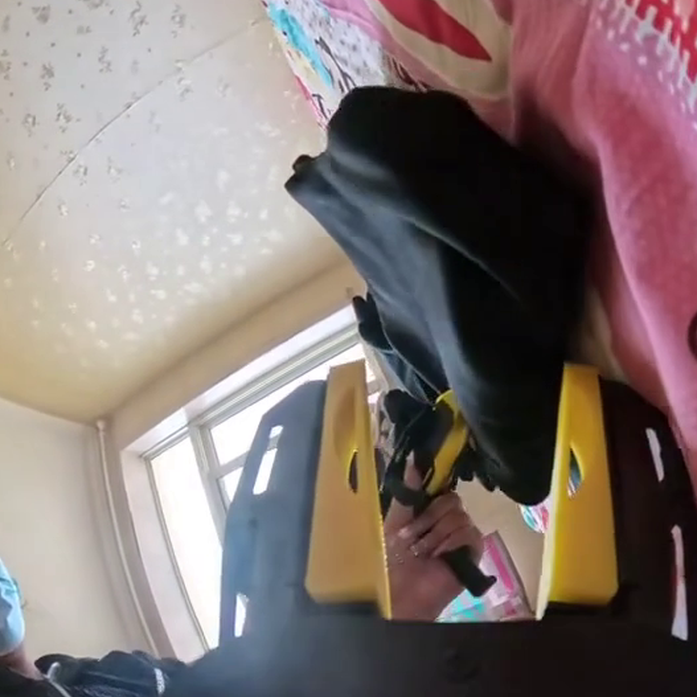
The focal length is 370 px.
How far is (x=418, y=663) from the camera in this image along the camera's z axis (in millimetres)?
40

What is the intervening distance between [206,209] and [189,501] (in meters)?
1.758

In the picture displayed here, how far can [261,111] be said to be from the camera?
121.0 cm

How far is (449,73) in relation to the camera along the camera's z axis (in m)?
0.144

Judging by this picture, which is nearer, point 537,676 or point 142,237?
point 537,676

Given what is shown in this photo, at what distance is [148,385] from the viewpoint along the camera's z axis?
2.344m

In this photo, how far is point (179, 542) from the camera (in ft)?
7.214

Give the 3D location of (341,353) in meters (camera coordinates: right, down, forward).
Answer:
(-0.039, 0.029, 2.107)

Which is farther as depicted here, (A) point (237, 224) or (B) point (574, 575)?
(A) point (237, 224)

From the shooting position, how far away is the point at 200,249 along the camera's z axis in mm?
1655

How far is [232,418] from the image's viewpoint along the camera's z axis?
229.7cm

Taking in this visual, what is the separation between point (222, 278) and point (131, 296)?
0.465m

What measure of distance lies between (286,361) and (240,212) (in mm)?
890

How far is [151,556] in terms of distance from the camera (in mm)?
2033

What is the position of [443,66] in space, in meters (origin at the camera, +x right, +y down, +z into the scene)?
(0.035, -0.135, 0.145)

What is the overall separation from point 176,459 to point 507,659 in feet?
8.991

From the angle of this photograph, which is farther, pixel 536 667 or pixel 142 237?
pixel 142 237

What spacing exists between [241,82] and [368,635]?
145.7 cm

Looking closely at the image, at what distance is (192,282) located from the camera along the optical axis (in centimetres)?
179.8

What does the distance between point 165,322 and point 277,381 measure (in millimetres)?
709

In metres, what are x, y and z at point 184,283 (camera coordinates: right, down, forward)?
(-0.817, -0.316, 1.785)
